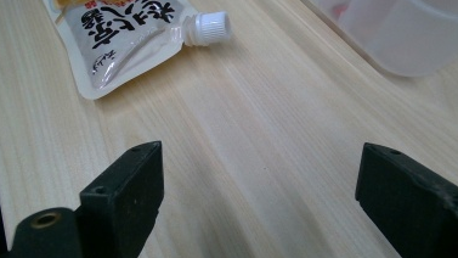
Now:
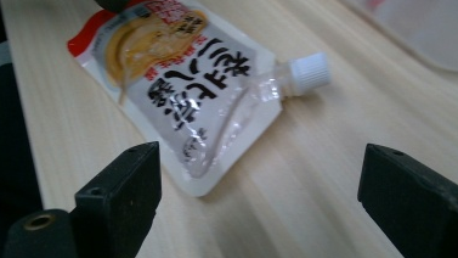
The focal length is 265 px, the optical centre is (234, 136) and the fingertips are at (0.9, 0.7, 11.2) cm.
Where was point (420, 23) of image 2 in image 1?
[375, 31]
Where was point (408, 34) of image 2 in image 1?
[366, 41]
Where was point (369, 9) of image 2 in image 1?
[335, 17]
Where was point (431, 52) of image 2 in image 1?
[383, 58]
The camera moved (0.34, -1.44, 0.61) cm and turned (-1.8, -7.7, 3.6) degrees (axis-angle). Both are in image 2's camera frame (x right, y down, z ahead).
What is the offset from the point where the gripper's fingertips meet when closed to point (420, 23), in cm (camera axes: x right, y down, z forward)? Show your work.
Same point in image 1: (375, 31)
Lens distortion: small
Corrected for the turn = (375, 31) rotated by (1.8, 7.7, -3.6) degrees = (419, 1)
Disparity in y = 1 - 23 = -22 px
Pixels from centre = 1 - 136 = -135 px
Depth = (focal length · move down - pixels from centre · move ahead) / disparity = (265 · (-1.44) - (-135) · 0.61) / (-22) = (-381.6 - (-82.35)) / (-22) = -299.25 / (-22) = 13.6 cm
Right of the camera ≈ 9.7 cm
Down from the camera ≈ -5.8 cm
From the fingertips = (right, down, depth) - fingertips = (9.7, -5.8, 13.6) - (0.9, 0.7, 11.2) = (8.8, -6.5, 2.4) cm
Between the fingers? no
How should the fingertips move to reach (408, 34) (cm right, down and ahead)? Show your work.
Same point in image 1: (366, 41)
Lens distortion: small
Corrected for the turn = (366, 41) rotated by (1.8, 7.7, -3.6) degrees = (409, 13)
Disparity in y = 13 - 34 = -21 px
Pixels from centre = 13 - 136 = -123 px
Depth = (focal length · move down - pixels from centre · move ahead) / disparity = (265 · (-1.44) - (-123) · 0.61) / (-21) = (-381.6 - (-75.03)) / (-21) = -306.57 / (-21) = 14.6 cm
Right of the camera = (x - centre x) · depth / focal length = (408 - 234) · 14.6 / 265 = 9.6 cm
Down from the camera = (y - centre y) · depth / focal length = (34 - 136) · 14.6 / 265 = -5.6 cm
From the fingertips = (right, down, depth) - fingertips = (9.6, -5.6, 14.6) - (0.9, 0.7, 11.2) = (8.7, -6.3, 3.4) cm
Between the fingers? no
